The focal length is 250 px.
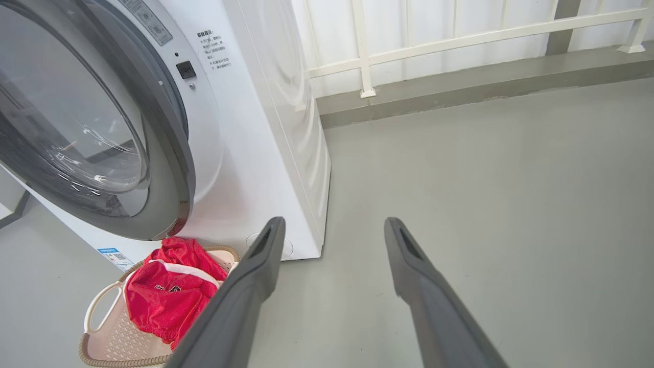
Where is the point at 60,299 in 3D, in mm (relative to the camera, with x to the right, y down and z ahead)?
(-793, 349, 711)

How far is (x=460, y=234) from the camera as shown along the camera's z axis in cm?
56.8

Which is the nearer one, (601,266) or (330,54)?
(601,266)

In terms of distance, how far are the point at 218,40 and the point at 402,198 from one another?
0.570 metres

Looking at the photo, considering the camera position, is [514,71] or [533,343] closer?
[533,343]

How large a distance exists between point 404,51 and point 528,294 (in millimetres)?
1002

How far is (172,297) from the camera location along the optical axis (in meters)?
0.444

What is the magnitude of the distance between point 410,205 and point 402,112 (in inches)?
23.39

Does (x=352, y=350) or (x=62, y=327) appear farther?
(x=62, y=327)

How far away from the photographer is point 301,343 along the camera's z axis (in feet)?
1.527

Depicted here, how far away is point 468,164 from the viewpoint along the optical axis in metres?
0.750

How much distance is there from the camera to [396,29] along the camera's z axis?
1.085 meters

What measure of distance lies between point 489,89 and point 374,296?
99.8 cm

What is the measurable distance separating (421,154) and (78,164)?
0.889 m

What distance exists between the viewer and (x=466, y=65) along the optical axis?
3.967 feet

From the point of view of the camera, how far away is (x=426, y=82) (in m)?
1.178

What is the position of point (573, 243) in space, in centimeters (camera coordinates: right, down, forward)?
(49.9, 12.1, 48.5)

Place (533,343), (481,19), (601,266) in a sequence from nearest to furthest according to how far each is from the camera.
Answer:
1. (533,343)
2. (601,266)
3. (481,19)

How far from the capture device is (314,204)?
1.979 ft

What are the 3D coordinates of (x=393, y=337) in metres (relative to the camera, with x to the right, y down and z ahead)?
(0.120, 0.271, 0.437)

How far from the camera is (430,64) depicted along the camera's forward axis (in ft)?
3.998

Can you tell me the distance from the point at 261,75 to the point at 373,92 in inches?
33.98

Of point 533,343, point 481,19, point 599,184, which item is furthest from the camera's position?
point 481,19
